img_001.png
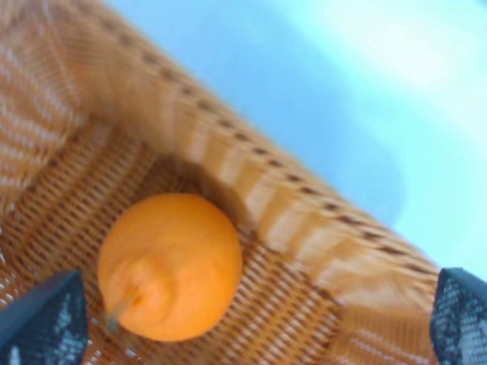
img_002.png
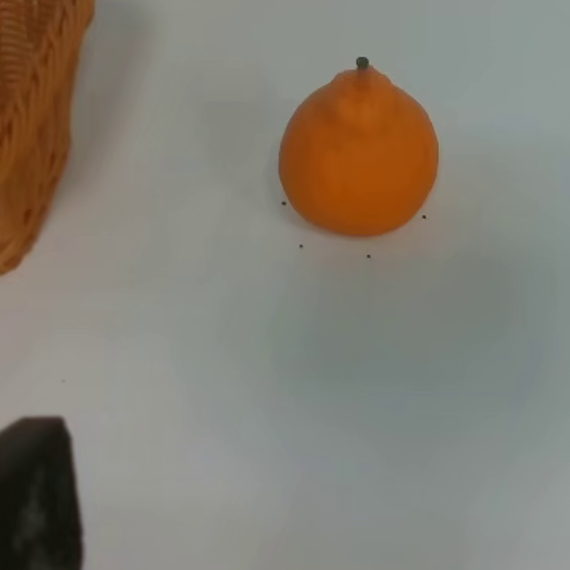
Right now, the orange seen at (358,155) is 34 cm from the gripper tips.
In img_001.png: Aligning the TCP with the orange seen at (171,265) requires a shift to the left.
